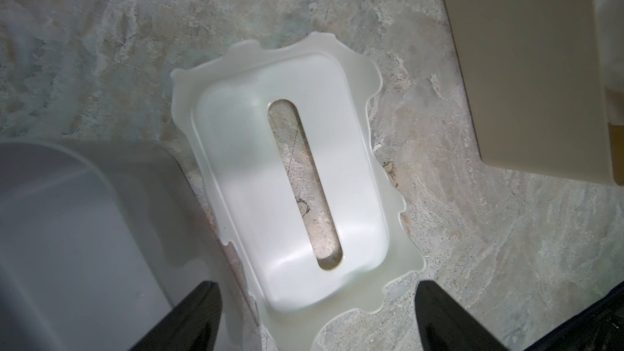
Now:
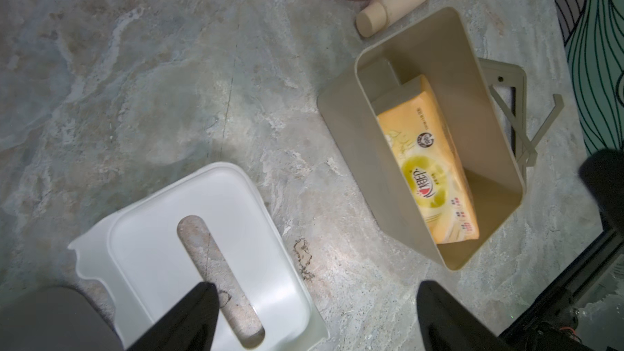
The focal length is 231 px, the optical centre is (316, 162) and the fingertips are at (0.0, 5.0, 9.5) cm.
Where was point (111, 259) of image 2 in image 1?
[194, 130]
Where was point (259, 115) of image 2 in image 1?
[367, 1]
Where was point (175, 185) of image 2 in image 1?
[271, 61]
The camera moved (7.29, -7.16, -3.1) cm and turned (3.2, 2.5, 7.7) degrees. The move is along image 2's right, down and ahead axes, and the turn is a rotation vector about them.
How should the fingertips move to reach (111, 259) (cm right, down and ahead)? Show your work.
Same point in image 1: (194, 130)
Lens distortion: small, but non-square pixels can throw off triangulation
Estimated depth ≈ 18.6 cm
Right of the camera ≈ -16.6 cm
Down from the camera ≈ 7.3 cm
From the fingertips = (right, down, depth) - fingertips = (-16.6, 7.3, 18.6) - (0.0, 5.0, 9.5) = (-16.6, 2.3, 9.1) cm
Between the fingers? no
